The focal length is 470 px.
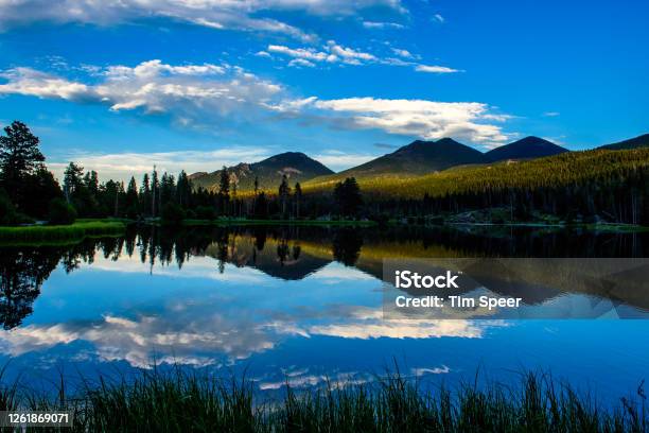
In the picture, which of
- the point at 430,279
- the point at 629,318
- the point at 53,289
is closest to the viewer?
the point at 629,318

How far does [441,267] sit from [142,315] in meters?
23.9

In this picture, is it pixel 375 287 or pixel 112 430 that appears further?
pixel 375 287

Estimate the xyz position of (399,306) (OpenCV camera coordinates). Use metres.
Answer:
(3.47, 4.16, 22.03)

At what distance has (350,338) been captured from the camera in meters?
15.9

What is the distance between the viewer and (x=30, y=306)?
2064cm

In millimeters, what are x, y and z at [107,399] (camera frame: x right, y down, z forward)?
(-3477, 2933, 7613)

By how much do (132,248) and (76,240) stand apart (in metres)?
14.1

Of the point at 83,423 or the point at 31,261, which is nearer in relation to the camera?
the point at 83,423

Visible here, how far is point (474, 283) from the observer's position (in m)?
28.6

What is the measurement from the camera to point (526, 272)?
109ft

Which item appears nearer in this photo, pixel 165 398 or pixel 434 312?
pixel 165 398

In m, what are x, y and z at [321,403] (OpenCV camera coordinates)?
(-0.05, 3.66, 9.29)

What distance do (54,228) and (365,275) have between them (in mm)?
42186

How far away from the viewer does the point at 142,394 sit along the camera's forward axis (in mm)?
7996

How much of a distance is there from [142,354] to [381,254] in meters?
35.6

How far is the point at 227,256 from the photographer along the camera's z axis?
44312 mm

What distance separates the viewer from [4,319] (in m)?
17.8

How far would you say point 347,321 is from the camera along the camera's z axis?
1858 centimetres

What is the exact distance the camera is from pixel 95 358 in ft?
43.7

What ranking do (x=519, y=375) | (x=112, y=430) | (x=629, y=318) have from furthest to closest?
(x=629, y=318), (x=519, y=375), (x=112, y=430)

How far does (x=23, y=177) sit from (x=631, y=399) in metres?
77.8

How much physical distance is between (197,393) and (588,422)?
592 centimetres
